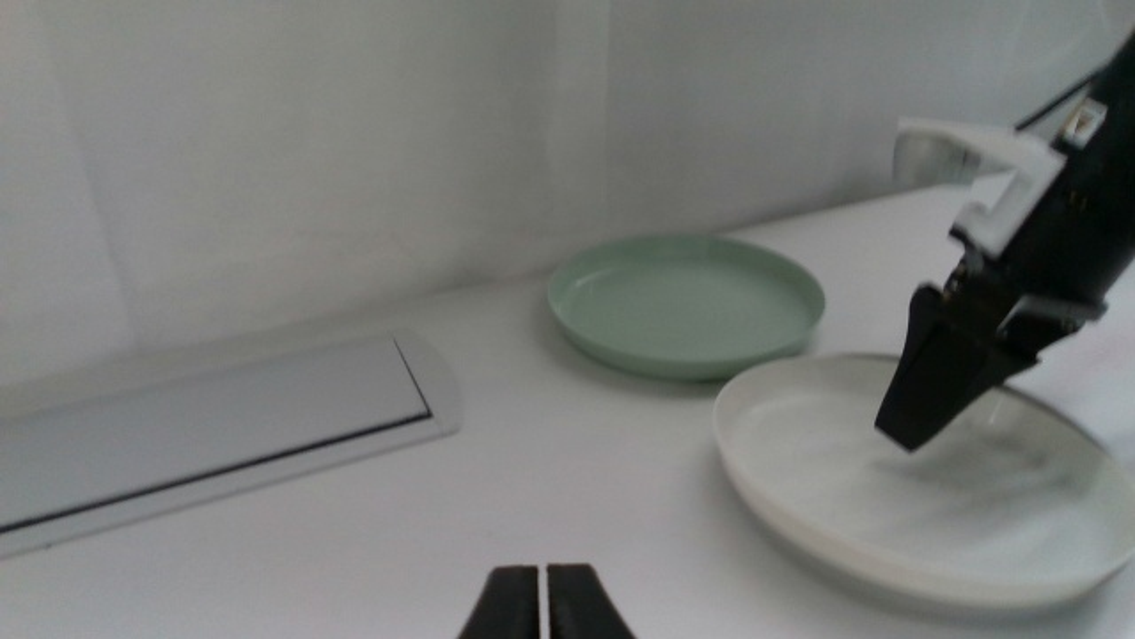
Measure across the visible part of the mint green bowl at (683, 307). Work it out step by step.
Real size ~ 17.3 cm
Opposite edges: (550, 307), (823, 307)
Size in pixels = 823 - 550 = 273 px
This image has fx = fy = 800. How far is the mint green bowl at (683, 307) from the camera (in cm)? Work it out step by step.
Distance = focal length * real size / size in pixels = 800 * 17.3 / 273 = 50.7 cm
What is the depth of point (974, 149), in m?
0.351
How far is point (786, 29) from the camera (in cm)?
60.9
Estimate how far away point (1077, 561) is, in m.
0.337
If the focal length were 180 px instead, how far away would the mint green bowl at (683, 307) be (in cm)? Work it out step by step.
Distance = focal length * real size / size in pixels = 180 * 17.3 / 273 = 11.4 cm
